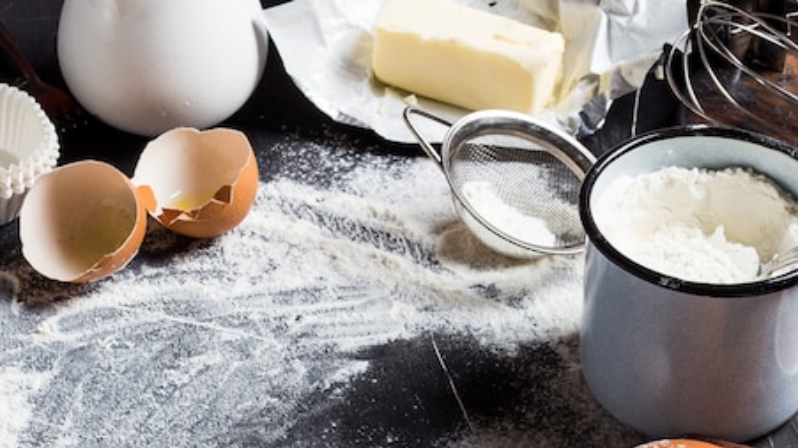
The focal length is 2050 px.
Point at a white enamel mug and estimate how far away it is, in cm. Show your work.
Pixel: (705, 323)
Edge pixels: (680, 432), (736, 131)
Apparent size = √((736 - 680)² + (432 - 131)²) = 306 px
True size ≈ 10.6 cm
Depth = focal length · true size / apparent size = 2050 · 10.6 / 306 = 71.0 cm
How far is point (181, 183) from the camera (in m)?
0.822
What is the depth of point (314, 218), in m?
0.821
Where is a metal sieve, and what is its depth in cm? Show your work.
Pixel: (512, 179)
Edge pixels: (407, 107), (584, 239)
Apparent size = √((584 - 407)² + (239 - 107)²) = 221 px
True size ≈ 8.9 cm
Depth = focal length · true size / apparent size = 2050 · 8.9 / 221 = 82.6 cm
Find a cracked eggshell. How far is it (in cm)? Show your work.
Pixel: (82, 222)
Edge pixels: (25, 255), (137, 192)
Apparent size = √((137 - 25)² + (255 - 192)²) = 129 px
True size ≈ 5.0 cm
Depth = focal length · true size / apparent size = 2050 · 5.0 / 129 = 79.5 cm
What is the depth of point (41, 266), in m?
0.790
